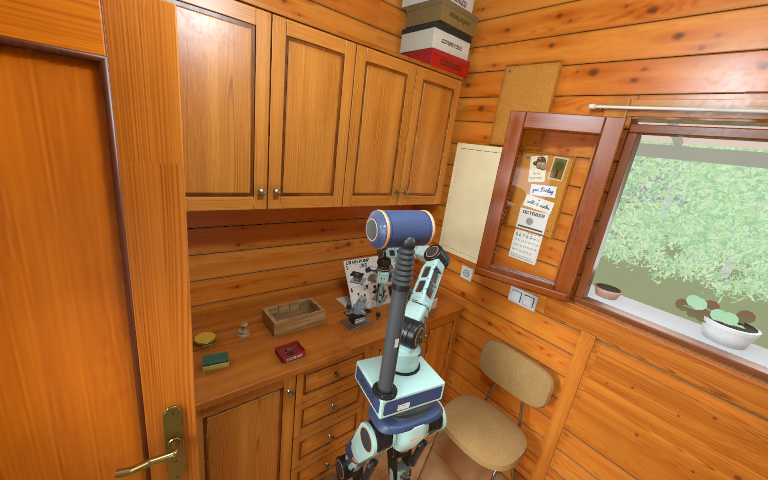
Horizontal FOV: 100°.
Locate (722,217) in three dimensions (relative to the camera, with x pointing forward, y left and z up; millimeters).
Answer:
(6496, -6749, 449)

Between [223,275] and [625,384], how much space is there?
1973 millimetres

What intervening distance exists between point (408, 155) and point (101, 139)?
142.2cm

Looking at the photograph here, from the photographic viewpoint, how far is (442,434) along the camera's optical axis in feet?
7.319

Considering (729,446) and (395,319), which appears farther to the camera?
(729,446)

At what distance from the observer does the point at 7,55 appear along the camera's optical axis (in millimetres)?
502

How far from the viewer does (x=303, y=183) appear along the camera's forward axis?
4.841ft

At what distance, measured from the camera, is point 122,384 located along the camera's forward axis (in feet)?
2.416

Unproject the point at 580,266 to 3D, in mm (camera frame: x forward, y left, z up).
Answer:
(1570, -947, -128)

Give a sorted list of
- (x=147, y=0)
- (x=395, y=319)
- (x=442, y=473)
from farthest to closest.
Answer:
1. (x=442, y=473)
2. (x=395, y=319)
3. (x=147, y=0)

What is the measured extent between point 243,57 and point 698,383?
2119mm

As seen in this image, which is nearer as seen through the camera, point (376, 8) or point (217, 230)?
point (217, 230)

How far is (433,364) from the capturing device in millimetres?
2117

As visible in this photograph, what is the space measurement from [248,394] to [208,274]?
25.41 inches

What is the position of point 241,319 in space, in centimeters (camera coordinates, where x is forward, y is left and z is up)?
(166.1, 72.6, -40.5)

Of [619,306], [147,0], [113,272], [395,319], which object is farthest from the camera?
[619,306]

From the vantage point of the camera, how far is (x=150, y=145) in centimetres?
62.1

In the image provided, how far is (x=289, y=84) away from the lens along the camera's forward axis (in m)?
1.308

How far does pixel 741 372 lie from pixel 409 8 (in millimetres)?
2189

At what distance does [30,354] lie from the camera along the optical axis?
2.067 feet

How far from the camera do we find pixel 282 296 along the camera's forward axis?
1922 mm

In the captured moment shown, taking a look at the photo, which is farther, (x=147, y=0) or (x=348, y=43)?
(x=348, y=43)

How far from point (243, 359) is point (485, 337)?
4.545 ft
